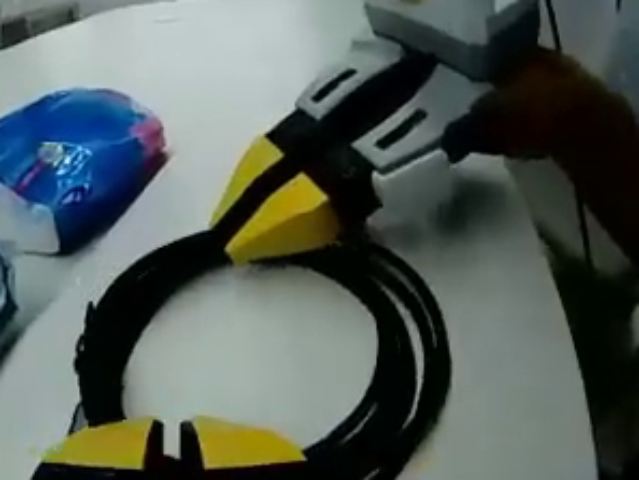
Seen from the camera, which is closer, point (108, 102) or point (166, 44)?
point (108, 102)

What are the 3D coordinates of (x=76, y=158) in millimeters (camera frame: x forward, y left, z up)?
(230, 136, 46)

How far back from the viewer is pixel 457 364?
0.16m

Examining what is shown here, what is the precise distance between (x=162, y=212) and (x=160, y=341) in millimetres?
99

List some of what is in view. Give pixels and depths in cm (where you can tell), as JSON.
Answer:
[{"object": "white bench", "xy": [214, 72], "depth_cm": 49.3}, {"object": "coiled black cable", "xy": [364, 373]}]

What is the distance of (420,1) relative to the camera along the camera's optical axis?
0.16 m

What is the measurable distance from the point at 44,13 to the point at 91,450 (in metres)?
2.45

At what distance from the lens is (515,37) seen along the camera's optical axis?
0.17m

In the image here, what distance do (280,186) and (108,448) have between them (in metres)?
0.13

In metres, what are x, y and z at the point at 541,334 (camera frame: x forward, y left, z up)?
(0.170, -0.094, -0.039)

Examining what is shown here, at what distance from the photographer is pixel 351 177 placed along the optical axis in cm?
17.5

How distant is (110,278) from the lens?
19.6cm

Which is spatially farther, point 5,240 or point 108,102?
point 108,102

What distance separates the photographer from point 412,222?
234 millimetres

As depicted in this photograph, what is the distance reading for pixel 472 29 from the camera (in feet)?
0.50

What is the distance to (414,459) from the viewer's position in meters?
0.13

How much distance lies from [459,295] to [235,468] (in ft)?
0.43
